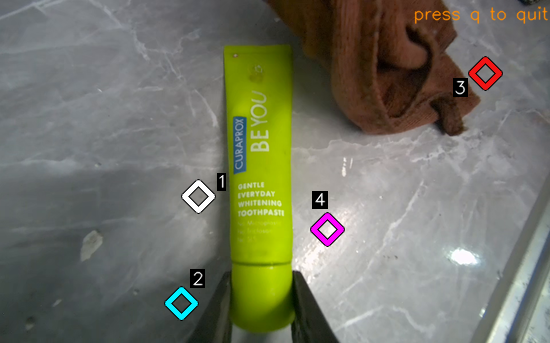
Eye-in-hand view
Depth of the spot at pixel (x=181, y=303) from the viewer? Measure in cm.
9.7 cm

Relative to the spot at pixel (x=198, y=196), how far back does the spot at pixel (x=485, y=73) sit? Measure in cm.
6.4 cm

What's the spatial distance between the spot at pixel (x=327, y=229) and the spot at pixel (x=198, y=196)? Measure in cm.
7.9 cm

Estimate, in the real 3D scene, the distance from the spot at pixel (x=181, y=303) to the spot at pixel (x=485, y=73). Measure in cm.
29.1 cm

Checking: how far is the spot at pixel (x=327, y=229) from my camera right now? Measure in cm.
11.8 cm

